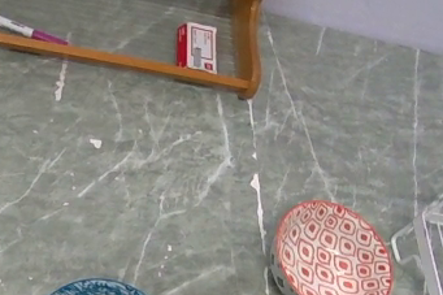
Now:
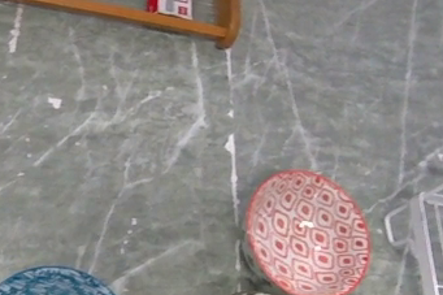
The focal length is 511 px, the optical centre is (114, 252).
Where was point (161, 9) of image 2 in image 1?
[190, 65]
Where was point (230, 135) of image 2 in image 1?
[255, 174]
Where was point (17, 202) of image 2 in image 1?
[63, 228]
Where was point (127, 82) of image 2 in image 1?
[160, 127]
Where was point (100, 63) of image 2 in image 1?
[136, 110]
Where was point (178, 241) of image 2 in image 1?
[210, 266]
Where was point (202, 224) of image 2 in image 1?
[232, 252]
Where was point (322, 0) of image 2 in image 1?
[332, 60]
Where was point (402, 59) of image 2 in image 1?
[408, 110]
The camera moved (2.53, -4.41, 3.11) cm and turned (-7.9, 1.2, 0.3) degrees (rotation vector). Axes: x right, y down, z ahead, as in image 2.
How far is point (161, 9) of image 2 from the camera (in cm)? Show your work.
Same point in image 1: (190, 65)
Lens distortion: small
With the camera's turn undone = (190, 65) rotated by (7.9, -1.2, -0.3) degrees = (182, -19)
Shift in y = -19 - 9 = -28 px
Pixels from centre = -19 - 252 = -271 px
Depth = (focal length · move down - pixels from centre · move ahead) / shift = (511 · (-4.41) - (-271) · 3.11) / (-28) = (-2253.51 - (-842.81)) / (-28) = -1410.7 / (-28) = 50.4 cm
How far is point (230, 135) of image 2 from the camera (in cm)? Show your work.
Same point in image 1: (255, 174)
Lens distortion: small
With the camera's turn undone = (255, 174) rotated by (7.9, -1.2, -0.3) degrees = (247, 100)
Shift in y = 100 - 135 = -35 px
Pixels from centre = 100 - 252 = -152 px
Depth = (focal length · move down - pixels from centre · move ahead) / shift = (511 · (-4.41) - (-152) · 3.11) / (-35) = (-2253.51 - (-472.72)) / (-35) = -1780.79 / (-35) = 50.9 cm
